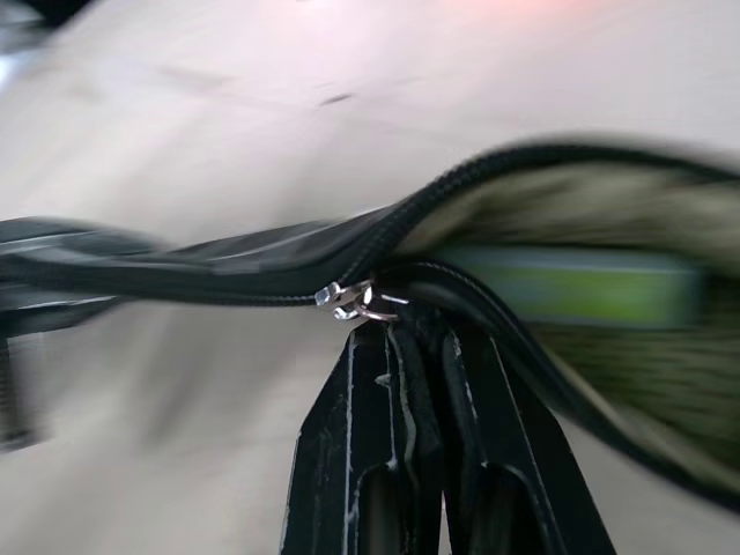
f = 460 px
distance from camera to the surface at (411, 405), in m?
0.066 metres
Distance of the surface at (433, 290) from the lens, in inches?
3.3 inches
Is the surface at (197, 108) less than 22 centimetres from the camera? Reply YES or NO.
NO
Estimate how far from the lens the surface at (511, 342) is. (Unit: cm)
8.2 centimetres
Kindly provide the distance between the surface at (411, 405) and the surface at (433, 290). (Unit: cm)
2.5 centimetres
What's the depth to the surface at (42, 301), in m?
0.142 metres
